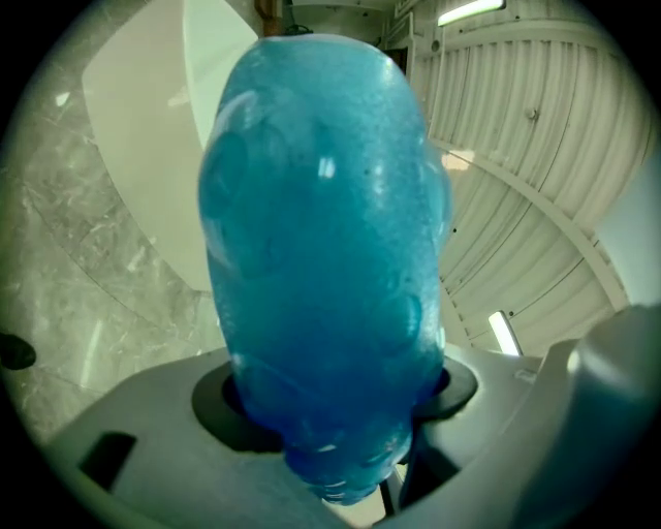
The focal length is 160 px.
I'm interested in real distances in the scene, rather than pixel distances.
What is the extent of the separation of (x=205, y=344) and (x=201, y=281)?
0.50 meters

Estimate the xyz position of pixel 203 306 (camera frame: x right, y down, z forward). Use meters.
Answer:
(-0.947, 0.317, 0.920)

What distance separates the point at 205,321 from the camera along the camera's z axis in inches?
35.69

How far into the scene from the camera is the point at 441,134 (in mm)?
1867

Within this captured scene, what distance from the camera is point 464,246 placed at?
1.87 meters

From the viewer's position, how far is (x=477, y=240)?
162.4 centimetres

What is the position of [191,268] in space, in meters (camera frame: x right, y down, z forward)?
(-0.801, 0.031, 0.697)

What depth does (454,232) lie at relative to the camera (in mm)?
2032

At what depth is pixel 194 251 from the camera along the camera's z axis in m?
0.61

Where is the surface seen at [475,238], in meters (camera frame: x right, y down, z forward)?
(1.864, -0.325, 1.652)

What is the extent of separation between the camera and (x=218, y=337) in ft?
3.39

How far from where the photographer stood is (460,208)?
187.2cm

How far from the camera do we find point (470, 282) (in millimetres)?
1769
